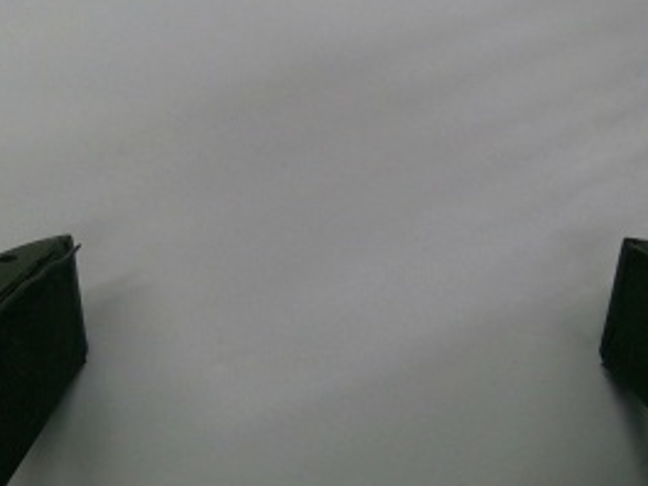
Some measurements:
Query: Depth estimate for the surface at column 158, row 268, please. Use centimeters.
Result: roughly 10.9cm
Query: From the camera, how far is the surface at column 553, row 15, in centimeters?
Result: roughly 13.5cm
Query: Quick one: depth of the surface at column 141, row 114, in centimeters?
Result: roughly 11.7cm
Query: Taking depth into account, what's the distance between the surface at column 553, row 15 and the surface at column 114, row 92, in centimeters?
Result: roughly 10.9cm
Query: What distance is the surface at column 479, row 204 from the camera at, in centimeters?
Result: roughly 11.9cm
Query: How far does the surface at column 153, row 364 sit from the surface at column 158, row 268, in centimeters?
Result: roughly 1.9cm
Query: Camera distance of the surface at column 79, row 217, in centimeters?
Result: roughly 11.2cm
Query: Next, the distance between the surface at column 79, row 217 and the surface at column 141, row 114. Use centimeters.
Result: roughly 2.7cm
